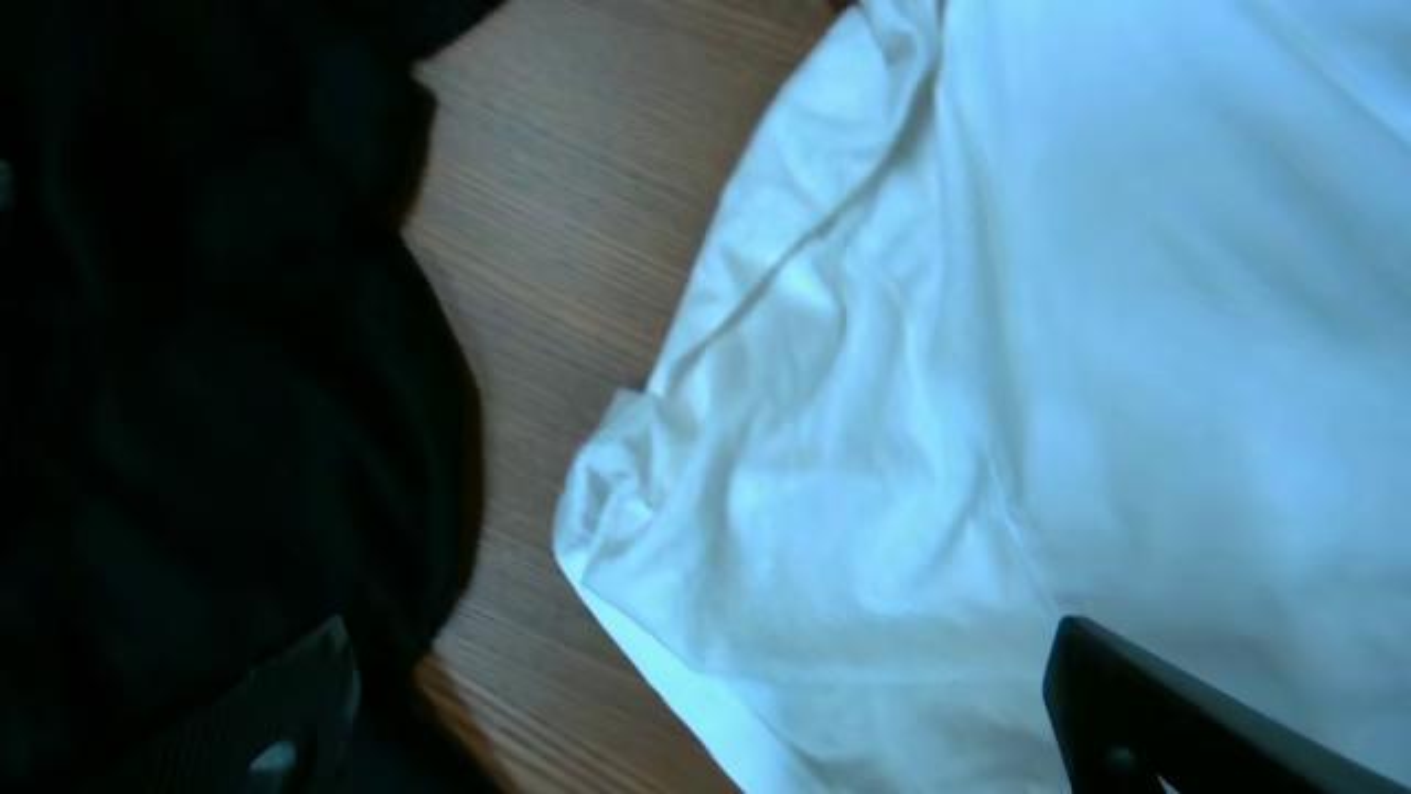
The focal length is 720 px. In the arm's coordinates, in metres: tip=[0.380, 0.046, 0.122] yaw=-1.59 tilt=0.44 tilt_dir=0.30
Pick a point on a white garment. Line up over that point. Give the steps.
White garment: pixel (1026, 400)
Spot straight below the gripper: (763, 487)
Error right in the picture ≈ 0.079 m
Error up in the picture ≈ 0.030 m
Picture right, in the arm's axes = (cos(yaw), sin(yaw)) = (cos(-1.59), sin(-1.59)) = (-0.019, -1.000)
Picture up, in the arm's axes = (-sin(yaw), cos(yaw)) = (1.000, -0.019)
Move = error right * picture right + error up * picture up = 0.079 * (-0.019, -1.000) + 0.030 * (1.000, -0.019) = (0.028, -0.080) m
New position = tip + move = (0.380, 0.046) + (0.028, -0.080) = (0.408, -0.034) m
Length of the move = sqrt(0.028^2 + (-0.080)^2) = 0.085 m
Lined up already (within 0.02 m)? 0.085 >= 0.02, so no
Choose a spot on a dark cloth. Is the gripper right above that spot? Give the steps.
Dark cloth: pixel (243, 417)
Spot straight below the gripper: (763, 487)
Error right in the picture ≈ -0.169 m
Error up in the picture ≈ 0.020 m
Picture right, in the arm's axes = (cos(yaw), sin(yaw)) = (cos(-1.59), sin(-1.59)) = (-0.019, -1.000)
Picture up, in the arm's axes = (-sin(yaw), cos(yaw)) = (1.000, -0.019)
Move = error right * picture right + error up * picture up = -0.169 * (-0.019, -1.000) + 0.020 * (1.000, -0.019) = (0.023, 0.169) m
New position = tip + move = (0.380, 0.046) + (0.023, 0.169) = (0.403, 0.215) m
Length of the move = sqrt(0.023^2 + 0.169^2) = 0.171 m
Lined up (within 0.02 m)? 0.171 >= 0.02, so no
